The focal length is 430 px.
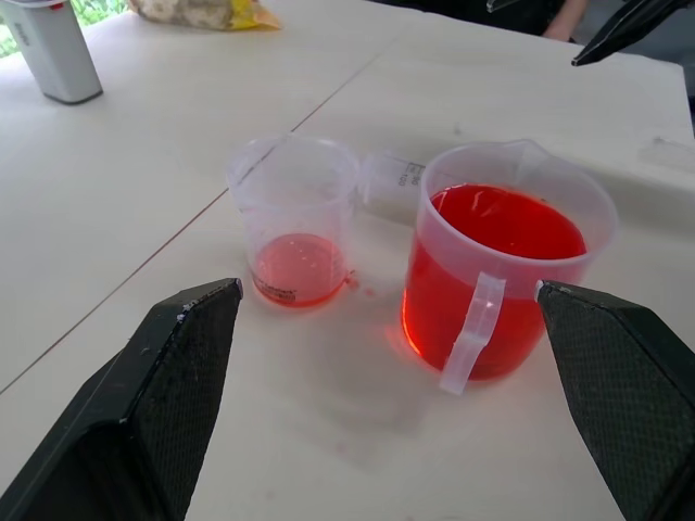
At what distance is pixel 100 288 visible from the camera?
0.888 ft

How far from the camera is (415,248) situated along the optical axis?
0.212 m

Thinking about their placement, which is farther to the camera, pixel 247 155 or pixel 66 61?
pixel 66 61

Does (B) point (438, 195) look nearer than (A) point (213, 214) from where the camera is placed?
Yes

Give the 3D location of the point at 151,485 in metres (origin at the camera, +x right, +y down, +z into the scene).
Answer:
(-0.028, 0.032, 0.061)

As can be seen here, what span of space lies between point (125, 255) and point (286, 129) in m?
0.195

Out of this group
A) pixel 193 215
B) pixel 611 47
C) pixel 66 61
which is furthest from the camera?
pixel 66 61

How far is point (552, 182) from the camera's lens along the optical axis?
8.66 inches

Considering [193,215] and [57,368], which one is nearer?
[57,368]

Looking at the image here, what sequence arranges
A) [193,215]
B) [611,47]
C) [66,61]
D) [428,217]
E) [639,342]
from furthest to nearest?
1. [66,61]
2. [193,215]
3. [611,47]
4. [428,217]
5. [639,342]

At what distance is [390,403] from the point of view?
0.230 meters

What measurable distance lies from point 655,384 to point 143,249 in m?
0.299

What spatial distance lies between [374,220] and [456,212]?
0.100m

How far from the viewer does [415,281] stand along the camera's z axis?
216 millimetres

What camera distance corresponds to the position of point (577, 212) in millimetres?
211

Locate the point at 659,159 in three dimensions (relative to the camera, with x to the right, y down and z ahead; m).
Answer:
(0.306, -0.103, 0.410)

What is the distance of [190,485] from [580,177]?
215 mm

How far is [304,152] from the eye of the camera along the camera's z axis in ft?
0.839

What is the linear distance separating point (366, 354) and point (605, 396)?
0.181 metres

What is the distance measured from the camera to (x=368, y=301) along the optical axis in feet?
0.906

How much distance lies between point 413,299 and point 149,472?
0.573 feet

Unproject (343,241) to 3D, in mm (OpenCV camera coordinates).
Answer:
(-2, -13, 254)

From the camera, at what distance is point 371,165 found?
35.2cm
